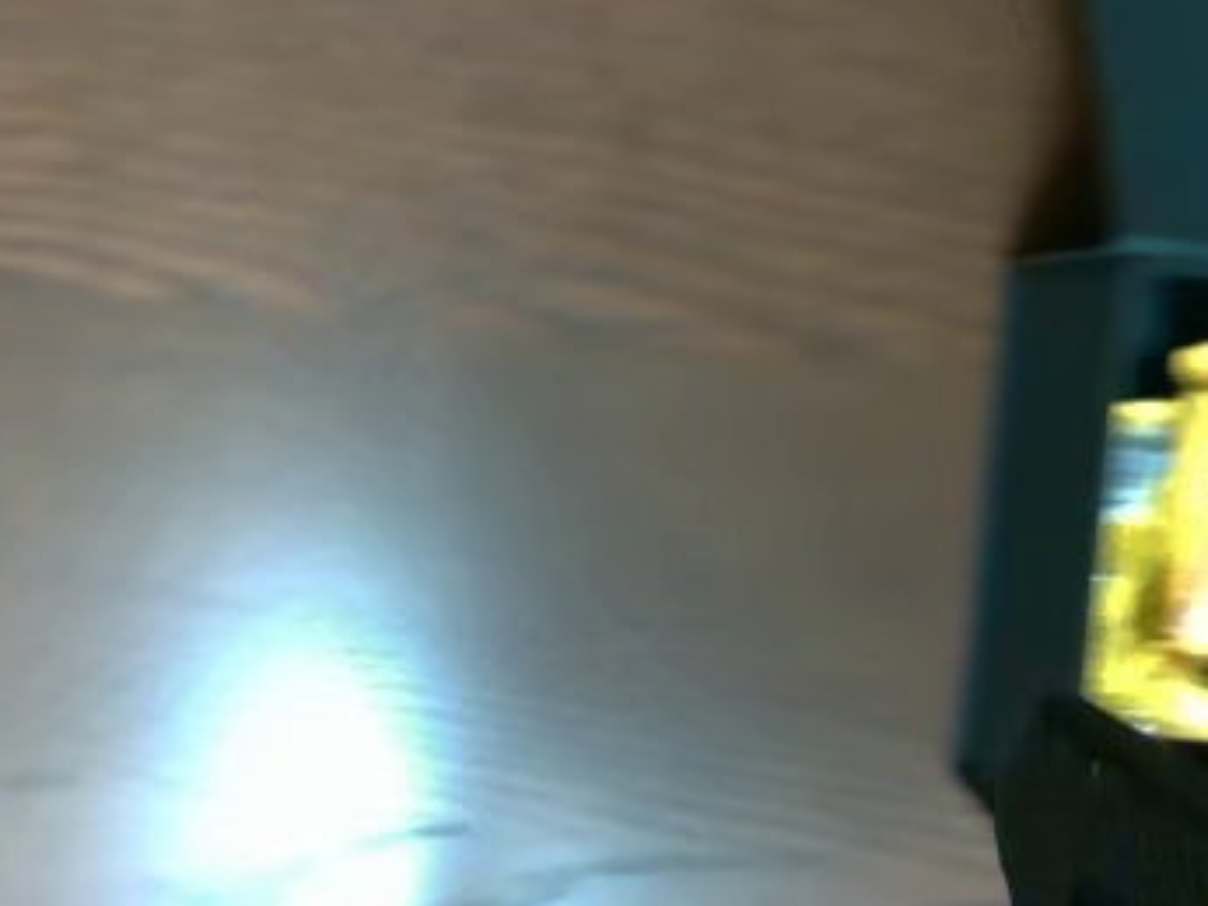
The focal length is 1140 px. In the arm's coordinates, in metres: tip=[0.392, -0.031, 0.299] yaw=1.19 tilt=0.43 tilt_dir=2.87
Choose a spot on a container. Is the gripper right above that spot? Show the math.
Container: at (1041, 519)
Going straight down, the gripper lands at: (508, 417)
Error right in the picture ≈ 0.165 m
Error up in the picture ≈ -0.025 m
Picture right, in the arm's axes = (cos(yaw), sin(yaw)) = (cos(1.19), sin(1.19)) = (0.372, 0.928)
Picture up, in the arm's axes = (-sin(yaw), cos(yaw)) = (-0.928, 0.372)
Move = error right × picture right + error up × picture up = 0.165 × (0.372, 0.928) + (-0.025) × (-0.928, 0.372) = (0.085, 0.144) m
Goal = tip + move = (0.392, -0.031) + (0.085, 0.144) = (0.477, 0.113) m
Distance to move = √(0.085² + 0.144²) = 0.167 m
Lined up (within 0.02 m)? 0.167 ≥ 0.02, so no
